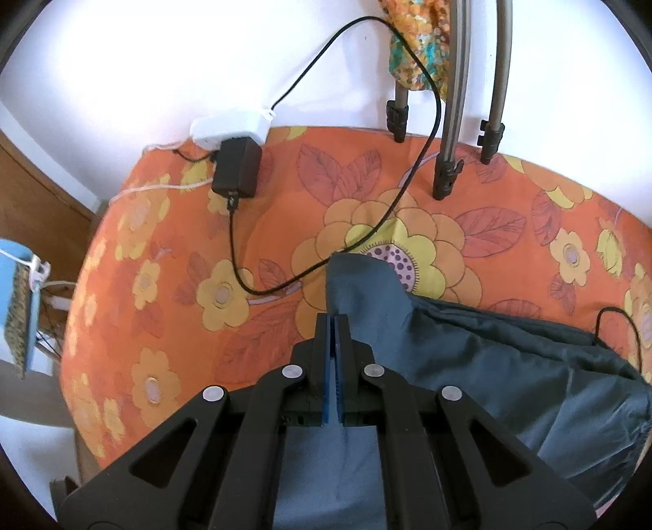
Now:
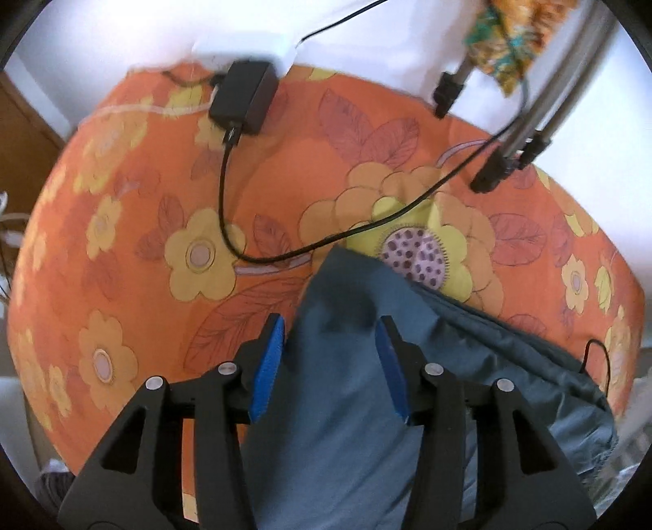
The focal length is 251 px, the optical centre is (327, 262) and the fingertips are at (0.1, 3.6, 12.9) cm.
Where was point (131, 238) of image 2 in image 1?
[170, 290]
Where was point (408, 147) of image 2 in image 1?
[372, 177]
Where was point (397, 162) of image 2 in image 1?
[363, 193]
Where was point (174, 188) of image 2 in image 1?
[197, 248]
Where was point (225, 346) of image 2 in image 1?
[245, 360]
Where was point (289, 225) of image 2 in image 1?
[283, 263]
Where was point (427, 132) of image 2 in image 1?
[388, 158]
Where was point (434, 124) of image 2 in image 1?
[395, 149]
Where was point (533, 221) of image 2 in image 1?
[506, 208]
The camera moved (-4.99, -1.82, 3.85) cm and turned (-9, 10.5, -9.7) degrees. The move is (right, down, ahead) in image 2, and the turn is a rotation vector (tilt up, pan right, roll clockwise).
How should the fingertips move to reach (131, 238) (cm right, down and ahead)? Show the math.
In image 1: (170, 290)
Lens distortion: too large to triangulate
Depth ≈ 17.5 cm
Right of the camera ≈ -17.6 cm
Down from the camera ≈ -2.2 cm
Offset = (right, down, depth) - fingertips = (-17.6, -2.2, 17.5) - (0.1, 3.6, 12.9) = (-17.7, -5.8, 4.6) cm
Is that point where the fingertips would close? no
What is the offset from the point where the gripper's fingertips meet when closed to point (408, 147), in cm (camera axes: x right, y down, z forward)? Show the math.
In image 1: (372, 177)
Lens distortion: too large to triangulate
Depth ≈ 18.8 cm
Right of the camera ≈ 6.8 cm
Down from the camera ≈ -9.7 cm
Offset = (right, down, depth) - fingertips = (6.8, -9.7, 18.8) - (0.1, 3.6, 12.9) = (6.7, -13.3, 5.9) cm
Is that point where the fingertips would close? no
